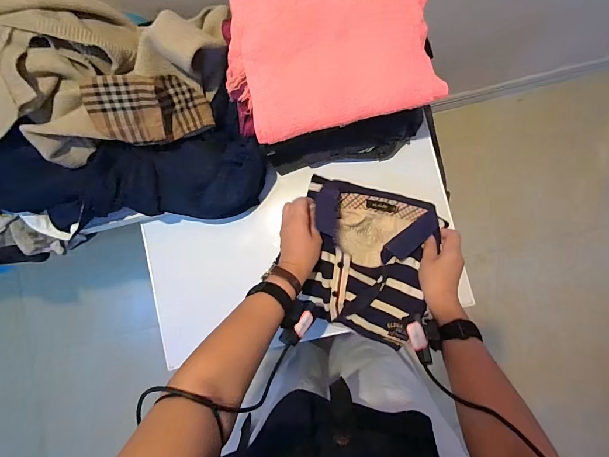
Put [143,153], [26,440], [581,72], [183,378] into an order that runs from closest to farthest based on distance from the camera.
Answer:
[183,378] < [143,153] < [581,72] < [26,440]

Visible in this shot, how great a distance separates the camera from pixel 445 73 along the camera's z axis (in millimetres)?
1343

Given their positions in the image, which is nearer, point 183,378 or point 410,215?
point 183,378

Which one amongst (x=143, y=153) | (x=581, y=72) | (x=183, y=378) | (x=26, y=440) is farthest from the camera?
(x=26, y=440)

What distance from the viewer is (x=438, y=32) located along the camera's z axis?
1277 mm

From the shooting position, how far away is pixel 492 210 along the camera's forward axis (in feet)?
4.53

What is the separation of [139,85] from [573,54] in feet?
4.98

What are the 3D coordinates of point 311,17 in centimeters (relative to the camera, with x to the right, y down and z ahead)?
(1.0, -30.1, 48.2)

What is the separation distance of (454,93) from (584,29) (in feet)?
1.51

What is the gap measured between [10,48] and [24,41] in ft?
0.07

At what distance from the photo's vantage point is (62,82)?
1.660 ft

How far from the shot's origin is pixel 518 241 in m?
1.37

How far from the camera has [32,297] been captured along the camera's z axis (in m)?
1.41

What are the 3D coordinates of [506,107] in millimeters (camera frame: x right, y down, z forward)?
(812, -487, 1358)

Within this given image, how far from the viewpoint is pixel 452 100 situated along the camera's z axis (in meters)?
1.36

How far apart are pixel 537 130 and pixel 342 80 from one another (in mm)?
1246

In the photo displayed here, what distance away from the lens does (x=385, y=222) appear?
578mm

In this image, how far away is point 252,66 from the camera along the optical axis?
501 mm

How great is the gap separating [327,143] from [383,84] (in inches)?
6.11

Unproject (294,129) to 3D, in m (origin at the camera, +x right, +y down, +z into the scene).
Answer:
(-0.016, -0.153, 0.522)

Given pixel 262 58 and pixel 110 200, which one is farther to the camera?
pixel 110 200

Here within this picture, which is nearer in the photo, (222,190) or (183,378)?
(183,378)

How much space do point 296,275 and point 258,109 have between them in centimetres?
25.8
